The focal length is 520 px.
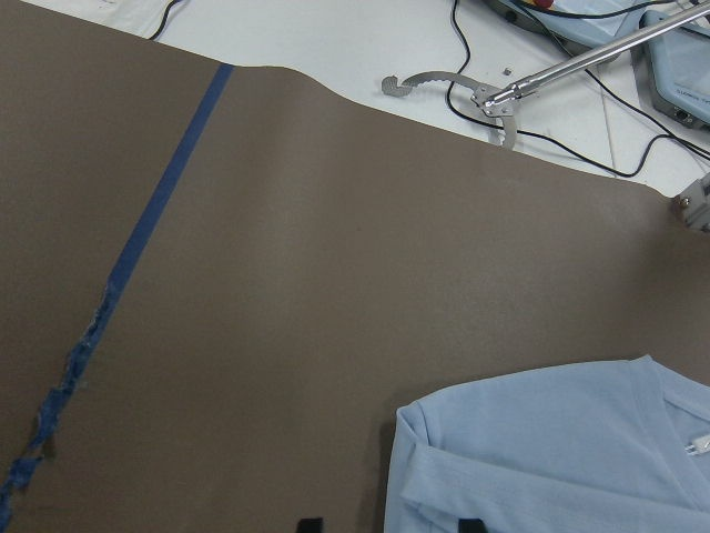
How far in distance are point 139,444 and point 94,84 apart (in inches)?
9.38

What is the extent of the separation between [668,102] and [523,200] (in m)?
0.431

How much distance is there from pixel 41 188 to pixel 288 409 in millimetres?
188

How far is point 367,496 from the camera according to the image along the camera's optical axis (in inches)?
9.69

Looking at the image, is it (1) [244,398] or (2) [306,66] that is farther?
(2) [306,66]

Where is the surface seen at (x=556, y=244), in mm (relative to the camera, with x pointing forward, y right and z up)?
(360, 140, 17)

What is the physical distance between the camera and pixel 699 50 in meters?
0.740

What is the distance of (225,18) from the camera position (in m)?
0.571

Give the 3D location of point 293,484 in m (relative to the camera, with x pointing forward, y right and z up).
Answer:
(0.241, -0.029, -0.101)

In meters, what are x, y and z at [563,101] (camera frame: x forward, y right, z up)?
(0.634, 0.255, 0.206)

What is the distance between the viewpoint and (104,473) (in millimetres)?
226

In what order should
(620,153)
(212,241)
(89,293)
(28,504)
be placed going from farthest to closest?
1. (620,153)
2. (212,241)
3. (89,293)
4. (28,504)

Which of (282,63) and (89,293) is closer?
(89,293)

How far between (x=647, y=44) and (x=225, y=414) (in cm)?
77.4

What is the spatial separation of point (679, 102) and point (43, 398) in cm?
74.4

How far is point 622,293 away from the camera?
351 millimetres

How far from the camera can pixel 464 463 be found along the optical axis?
0.866 ft

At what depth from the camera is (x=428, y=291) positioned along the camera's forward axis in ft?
1.035

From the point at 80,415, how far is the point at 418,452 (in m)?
0.162

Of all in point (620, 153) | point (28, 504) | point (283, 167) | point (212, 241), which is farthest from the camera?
point (620, 153)

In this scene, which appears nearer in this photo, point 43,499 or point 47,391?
point 43,499

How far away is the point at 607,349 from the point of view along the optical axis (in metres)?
0.324

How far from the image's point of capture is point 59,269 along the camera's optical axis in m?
0.269
